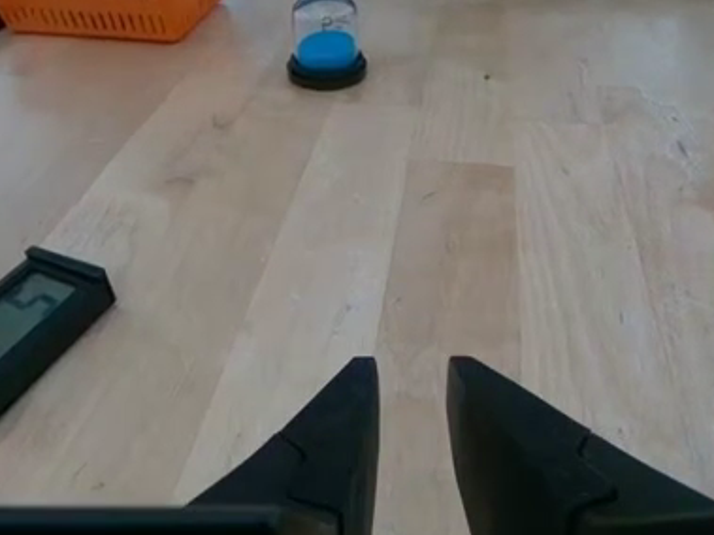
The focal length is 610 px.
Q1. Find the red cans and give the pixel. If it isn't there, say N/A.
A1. N/A

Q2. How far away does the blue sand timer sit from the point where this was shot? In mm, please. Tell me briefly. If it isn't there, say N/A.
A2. From where the picture was taken, the blue sand timer is about 334 millimeters away.

